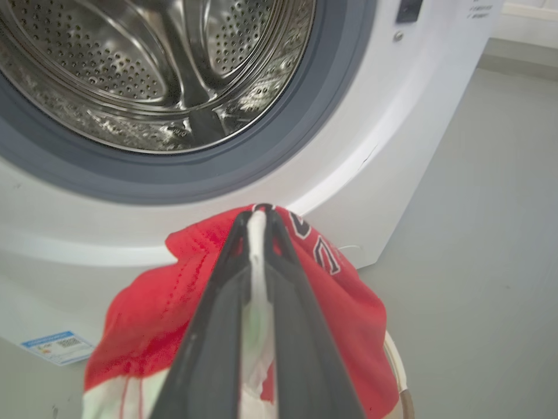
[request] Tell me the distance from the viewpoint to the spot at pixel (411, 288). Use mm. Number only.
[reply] 594
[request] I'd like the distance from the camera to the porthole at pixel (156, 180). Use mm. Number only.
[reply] 300
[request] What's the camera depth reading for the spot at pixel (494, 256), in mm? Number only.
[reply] 639
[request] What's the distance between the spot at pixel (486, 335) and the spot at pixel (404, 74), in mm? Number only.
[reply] 499
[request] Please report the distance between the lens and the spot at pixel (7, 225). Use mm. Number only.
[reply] 259
